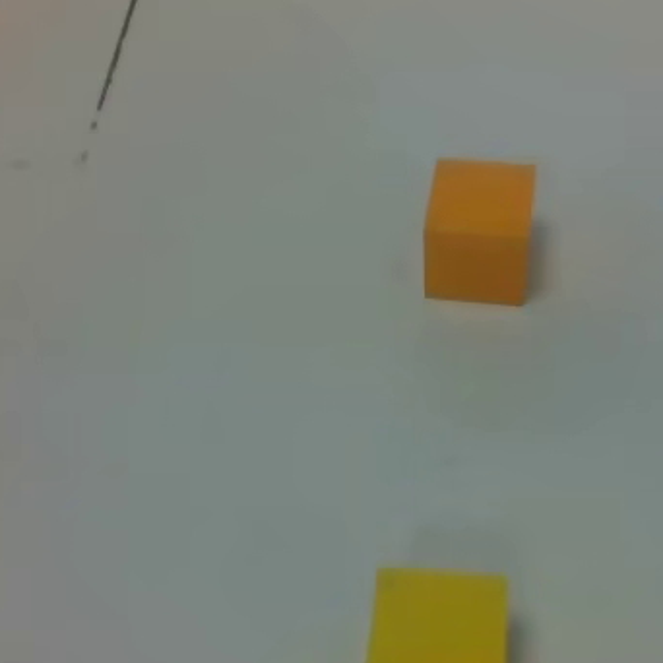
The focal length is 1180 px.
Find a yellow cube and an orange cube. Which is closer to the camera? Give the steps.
Yellow cube: at (437, 656), depth ≈ 28.8 cm
Orange cube: at (481, 231), depth ≈ 37.0 cm
Compare the depths: 28.8 < 37.0
Closer to the camera: yellow cube
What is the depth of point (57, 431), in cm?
36.6
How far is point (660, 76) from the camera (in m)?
0.469
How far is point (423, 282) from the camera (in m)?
0.401
